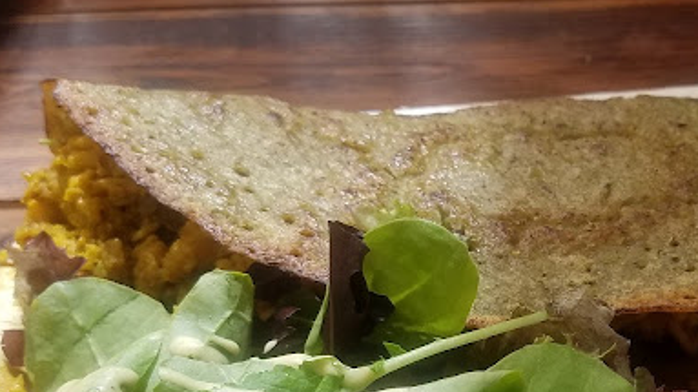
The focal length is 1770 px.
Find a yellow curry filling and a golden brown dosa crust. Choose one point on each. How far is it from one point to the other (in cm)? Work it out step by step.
Yellow curry filling: pixel (115, 223), depth ~ 41.0 cm
Golden brown dosa crust: pixel (531, 183), depth ~ 40.8 cm
Gap in the image plane ~ 9.7 cm
Depth gap = 41.0 - 40.8 = 0.2 cm
Straight-line distance = sqrt(gap in the image plane**2 + depth gap**2) = sqrt(9.7**2 + 0.2**2) = 9.7 cm
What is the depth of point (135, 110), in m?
0.41
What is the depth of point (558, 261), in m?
0.39
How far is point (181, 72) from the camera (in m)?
0.54
